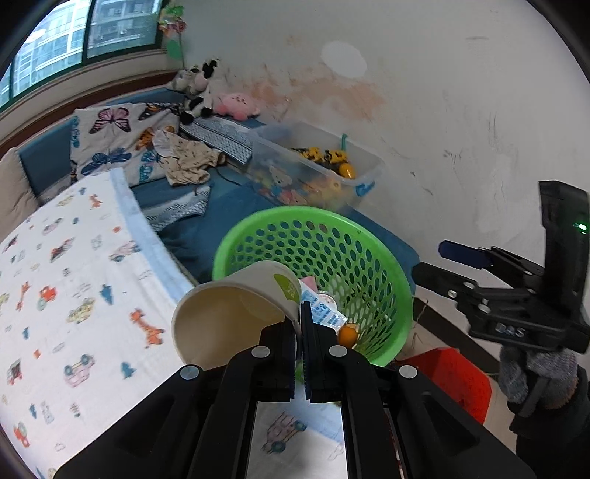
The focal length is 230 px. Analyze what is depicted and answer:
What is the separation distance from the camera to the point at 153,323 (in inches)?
7.82

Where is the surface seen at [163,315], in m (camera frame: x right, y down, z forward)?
(-0.140, 0.070, 0.207)

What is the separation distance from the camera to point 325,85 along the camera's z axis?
73.1cm

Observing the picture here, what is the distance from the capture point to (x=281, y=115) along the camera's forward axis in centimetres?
92.7

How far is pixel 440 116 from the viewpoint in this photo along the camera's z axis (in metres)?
0.549

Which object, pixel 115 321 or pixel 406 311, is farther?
pixel 406 311

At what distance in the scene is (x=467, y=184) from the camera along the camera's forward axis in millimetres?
608

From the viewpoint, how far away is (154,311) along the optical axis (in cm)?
20.8

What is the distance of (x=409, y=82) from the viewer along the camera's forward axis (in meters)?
0.542

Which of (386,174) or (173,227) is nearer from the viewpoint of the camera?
(173,227)

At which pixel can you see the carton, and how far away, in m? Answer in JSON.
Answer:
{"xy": [325, 311], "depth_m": 0.338}

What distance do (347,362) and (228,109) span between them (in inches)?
45.65

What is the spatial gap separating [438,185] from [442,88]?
362 mm

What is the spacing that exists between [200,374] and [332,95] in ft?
3.158

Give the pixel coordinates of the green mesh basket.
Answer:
(369, 258)

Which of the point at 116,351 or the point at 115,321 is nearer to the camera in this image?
the point at 116,351

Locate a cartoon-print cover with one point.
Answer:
(74, 280)

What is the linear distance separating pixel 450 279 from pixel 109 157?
3.839ft

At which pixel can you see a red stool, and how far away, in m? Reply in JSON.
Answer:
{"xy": [450, 376], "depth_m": 0.403}

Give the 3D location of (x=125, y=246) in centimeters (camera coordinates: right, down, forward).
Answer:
(-23.2, -0.6, 25.0)

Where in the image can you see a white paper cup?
(229, 317)

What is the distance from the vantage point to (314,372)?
0.074 m
